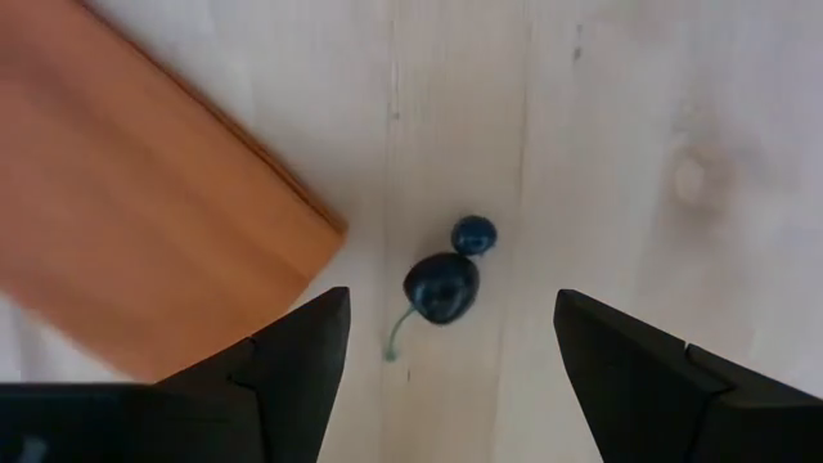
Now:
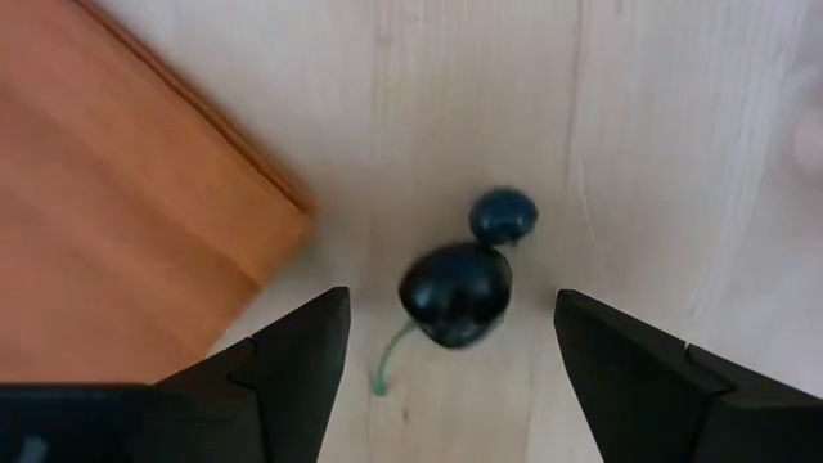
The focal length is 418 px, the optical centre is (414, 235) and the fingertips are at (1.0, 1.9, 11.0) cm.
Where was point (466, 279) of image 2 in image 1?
[448, 279]
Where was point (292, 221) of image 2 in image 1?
[331, 240]
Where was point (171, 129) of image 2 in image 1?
[251, 177]
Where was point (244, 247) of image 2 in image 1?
[299, 257]
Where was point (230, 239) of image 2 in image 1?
[289, 250]
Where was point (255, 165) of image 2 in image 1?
[306, 201]
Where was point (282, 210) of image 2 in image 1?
[324, 232]
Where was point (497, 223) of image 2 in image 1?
[469, 240]
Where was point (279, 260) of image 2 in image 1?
[322, 264]
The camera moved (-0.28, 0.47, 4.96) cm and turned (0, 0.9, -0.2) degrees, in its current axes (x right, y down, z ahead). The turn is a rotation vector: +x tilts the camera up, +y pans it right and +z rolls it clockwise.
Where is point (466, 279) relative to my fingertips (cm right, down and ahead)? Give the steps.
Match in image 1: (448, 279)
Lens distortion: small
Without the rotation = (448, 279) rotated by (0, -0.9, 0.2) degrees = (441, 279)
Disparity in x = 441 - 466 = -25 px
Pixels from centre = 441 - 414 = 27 px
Depth = (focal length * move right - pixels from centre * move ahead) / disparity = (418 * (-0.28) - 27 * 4.96) / (-25) = (-117.04 - 133.92) / (-25) = -250.96 / (-25) = 10.0 cm
Right of the camera = (x - centre x) * depth / focal length = (466 - 414) * 10.0 / 418 = 1.2 cm
Down from the camera = (y - centre y) * depth / focal length = (279 - 235) * 10.0 / 418 = 1.1 cm
Offset = (right, down, depth) - fingertips = (1.2, 1.1, 10.0) - (1.0, 1.9, 11.0) = (0.2, -0.8, -1.0) cm
Would closing now pinch that exact spot? maybe
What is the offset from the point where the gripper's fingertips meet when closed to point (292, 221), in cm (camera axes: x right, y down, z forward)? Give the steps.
Match in image 1: (331, 240)
Lens distortion: small
Without the rotation = (331, 240) rotated by (0, -0.9, 0.2) degrees = (324, 240)
Disparity in x = 324 - 292 = 32 px
Pixels from centre = 324 - 414 = -90 px
Depth = (focal length * move right - pixels from centre * move ahead) / disparity = (418 * (-0.28) - (-90) * 4.96) / 32 = (-117.04 - (-446.4)) / 32 = 329.36 / 32 = 10.3 cm
Right of the camera = (x - centre x) * depth / focal length = (292 - 414) * 10.3 / 418 = -3.0 cm
Down from the camera = (y - centre y) * depth / focal length = (221 - 235) * 10.3 / 418 = -0.3 cm
Offset = (right, down, depth) - fingertips = (-3.0, -0.3, 10.3) - (1.0, 1.9, 11.0) = (-4.0, -2.2, -0.7) cm
Would closing now pinch that exact spot? no
